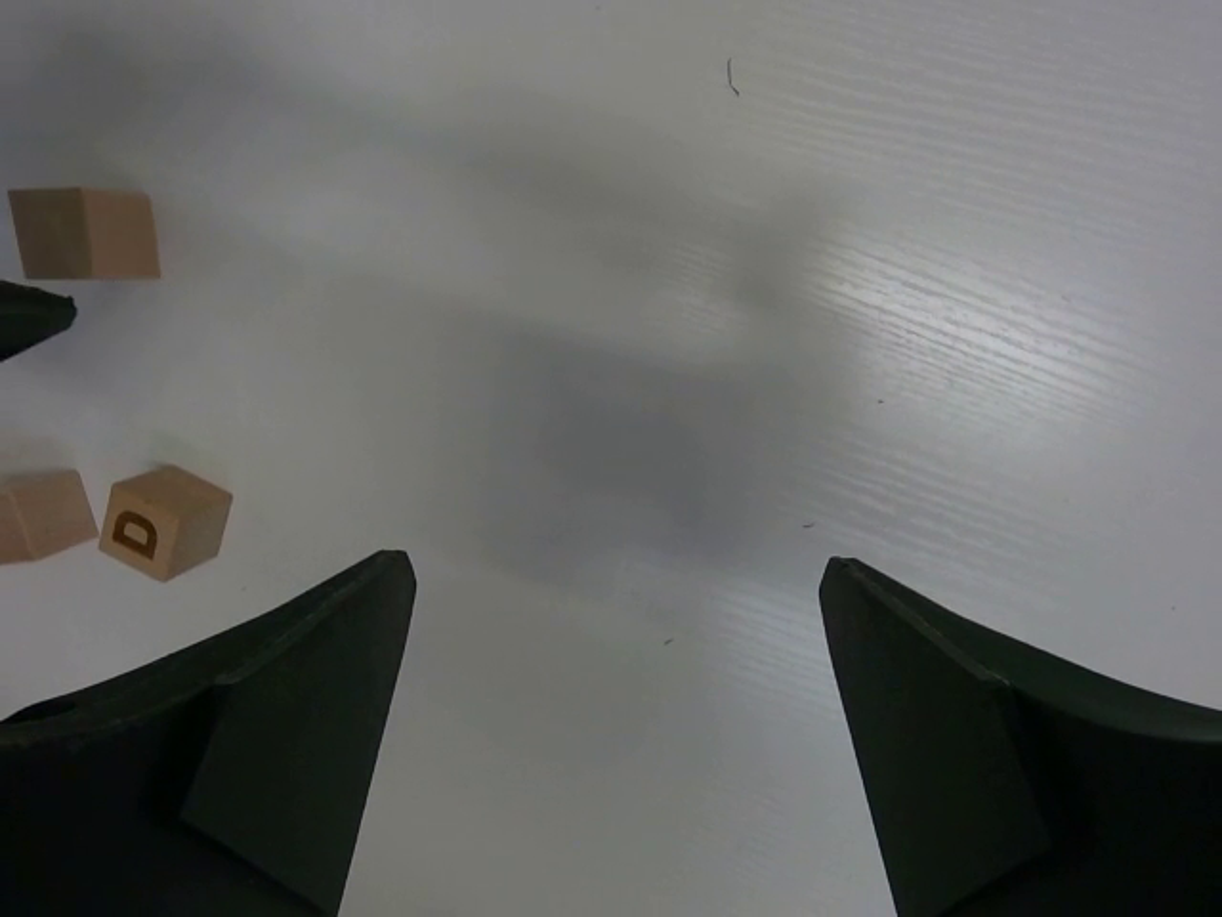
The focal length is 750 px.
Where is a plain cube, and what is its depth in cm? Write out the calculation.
Pixel: (44, 507)
Opposite edges: (38, 474), (50, 555)
Size in pixels = sqrt((50 - 38)^2 + (555 - 474)^2) = 82 px
Actual size: about 3.3 cm
Distance = focal length * actual size / size in pixels = 750 * 3.3 / 82 = 30.2 cm
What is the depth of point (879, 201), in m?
0.230
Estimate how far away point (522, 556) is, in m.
0.282
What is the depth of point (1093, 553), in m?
0.244
